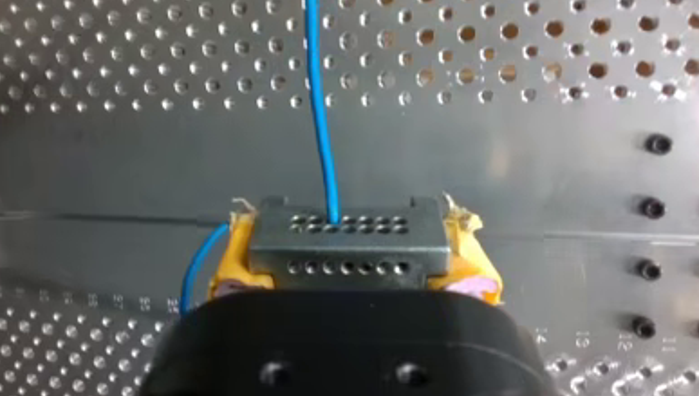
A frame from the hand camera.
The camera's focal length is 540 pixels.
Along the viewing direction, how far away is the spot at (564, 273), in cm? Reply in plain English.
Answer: Approximately 27.5 cm.
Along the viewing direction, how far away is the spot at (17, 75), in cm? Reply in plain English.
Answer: Approximately 34.1 cm.
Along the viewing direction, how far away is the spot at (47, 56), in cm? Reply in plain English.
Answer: Approximately 33.2 cm.
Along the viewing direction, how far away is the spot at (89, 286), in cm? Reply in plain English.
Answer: Approximately 35.7 cm.
